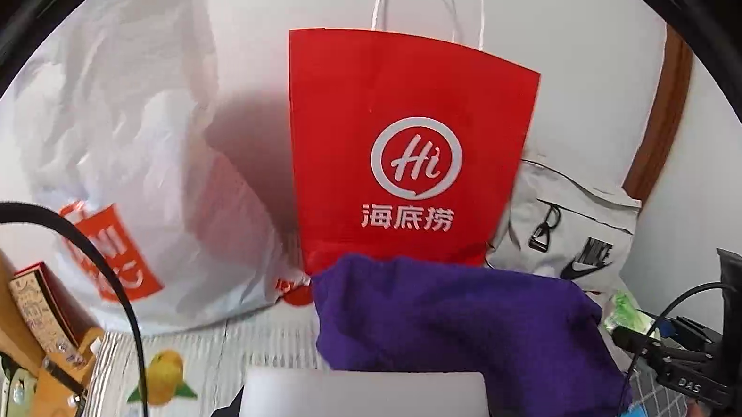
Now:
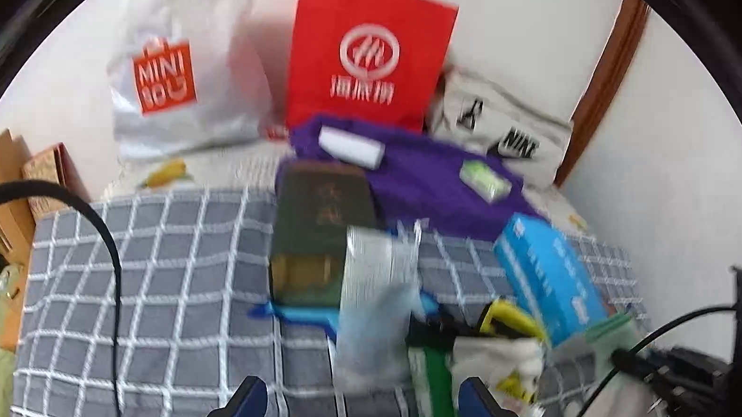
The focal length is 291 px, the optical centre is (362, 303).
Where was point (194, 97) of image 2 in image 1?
[157, 285]
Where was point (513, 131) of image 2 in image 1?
[590, 241]
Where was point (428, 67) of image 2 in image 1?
[501, 171]
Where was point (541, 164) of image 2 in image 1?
[612, 265]
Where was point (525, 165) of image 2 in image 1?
[597, 275]
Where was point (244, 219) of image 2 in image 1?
out of view
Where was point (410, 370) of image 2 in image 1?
out of view
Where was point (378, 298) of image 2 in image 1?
out of view
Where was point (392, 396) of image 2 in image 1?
out of view
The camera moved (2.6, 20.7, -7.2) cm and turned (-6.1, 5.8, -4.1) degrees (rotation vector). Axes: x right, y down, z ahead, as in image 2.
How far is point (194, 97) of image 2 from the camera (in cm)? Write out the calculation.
Match in image 1: (157, 285)
Lens distortion: too large to triangulate
Depth by eye ≈ 24.4 cm
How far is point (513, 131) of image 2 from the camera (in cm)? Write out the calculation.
Match in image 1: (590, 241)
Lens distortion: too large to triangulate
Depth by eye ≈ 40.5 cm
